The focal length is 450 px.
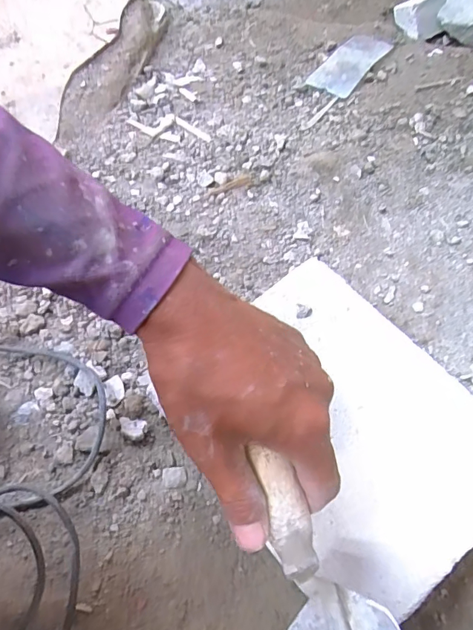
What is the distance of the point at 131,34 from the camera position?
0.627 metres

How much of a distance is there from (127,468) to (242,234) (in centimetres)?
28.0

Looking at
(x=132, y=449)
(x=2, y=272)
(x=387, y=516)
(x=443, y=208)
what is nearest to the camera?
(x=2, y=272)

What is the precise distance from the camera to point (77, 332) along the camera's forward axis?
483 mm

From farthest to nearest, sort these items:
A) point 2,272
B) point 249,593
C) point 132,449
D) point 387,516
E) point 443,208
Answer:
1. point 443,208
2. point 132,449
3. point 249,593
4. point 387,516
5. point 2,272

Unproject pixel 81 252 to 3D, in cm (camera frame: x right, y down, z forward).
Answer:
(-7.1, -2.9, 20.6)

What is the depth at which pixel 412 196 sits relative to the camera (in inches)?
20.66

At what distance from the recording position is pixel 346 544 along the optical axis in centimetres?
32.0

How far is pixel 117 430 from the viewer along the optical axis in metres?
0.439

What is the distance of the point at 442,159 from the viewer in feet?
1.777

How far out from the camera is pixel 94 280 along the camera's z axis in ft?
0.685

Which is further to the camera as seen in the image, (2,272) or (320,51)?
(320,51)

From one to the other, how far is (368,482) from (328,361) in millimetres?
98

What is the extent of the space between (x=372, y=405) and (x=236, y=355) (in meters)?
0.185

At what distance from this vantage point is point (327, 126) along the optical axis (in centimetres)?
58.0

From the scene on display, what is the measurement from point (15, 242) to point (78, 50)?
1.736ft

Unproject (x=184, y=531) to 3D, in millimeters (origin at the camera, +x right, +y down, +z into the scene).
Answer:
(-46, 192, 400)

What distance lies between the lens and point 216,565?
387 mm

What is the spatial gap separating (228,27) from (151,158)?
0.275 metres

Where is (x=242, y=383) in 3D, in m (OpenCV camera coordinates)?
(0.003, 0.033, 0.215)

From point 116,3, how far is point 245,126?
263 millimetres

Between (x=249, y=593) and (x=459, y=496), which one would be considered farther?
(x=249, y=593)

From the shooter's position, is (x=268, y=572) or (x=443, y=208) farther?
(x=443, y=208)
